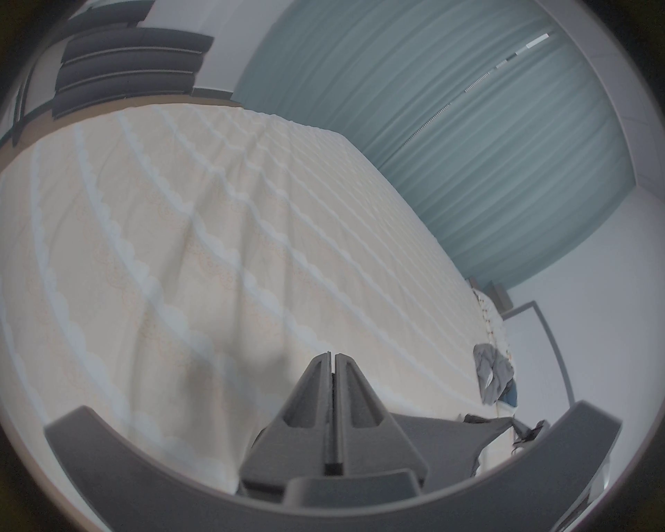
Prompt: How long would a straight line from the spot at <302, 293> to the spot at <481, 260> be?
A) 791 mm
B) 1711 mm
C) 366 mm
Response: B

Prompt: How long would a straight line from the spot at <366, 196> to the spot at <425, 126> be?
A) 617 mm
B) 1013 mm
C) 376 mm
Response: B

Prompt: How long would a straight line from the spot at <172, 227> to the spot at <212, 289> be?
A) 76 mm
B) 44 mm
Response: A

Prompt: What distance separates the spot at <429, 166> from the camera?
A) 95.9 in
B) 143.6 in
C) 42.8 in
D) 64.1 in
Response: C

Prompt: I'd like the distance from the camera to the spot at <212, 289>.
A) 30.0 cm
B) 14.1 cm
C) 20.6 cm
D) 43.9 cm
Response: B

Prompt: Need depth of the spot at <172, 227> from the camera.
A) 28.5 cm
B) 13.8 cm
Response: B

